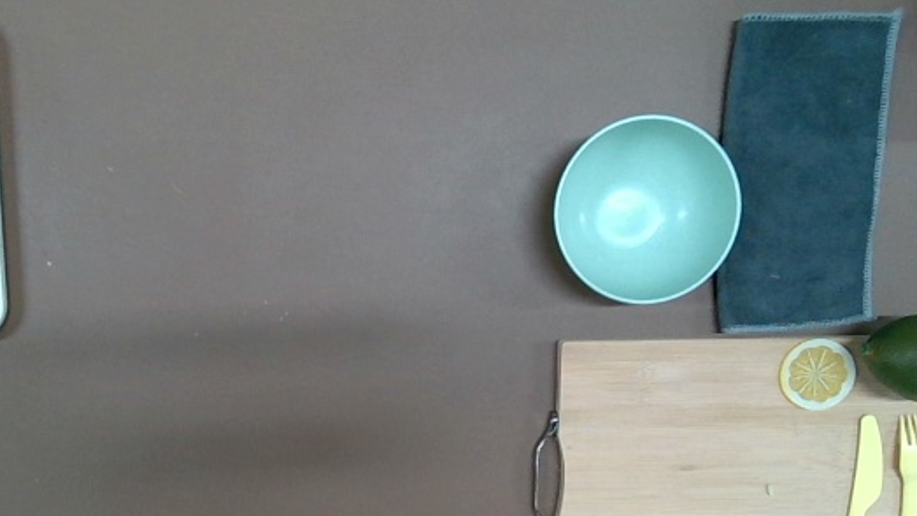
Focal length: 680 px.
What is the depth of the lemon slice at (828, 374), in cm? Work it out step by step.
Physical span: about 5.9 cm
Edges: (781, 374), (854, 374)
Span in the image = 854 - 781 = 73 px
Depth = focal length * physical span / span in the image = 680 * 5.9 / 73 = 55.0 cm
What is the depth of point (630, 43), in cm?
51.5
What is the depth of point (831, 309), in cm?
53.7
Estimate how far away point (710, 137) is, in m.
0.478
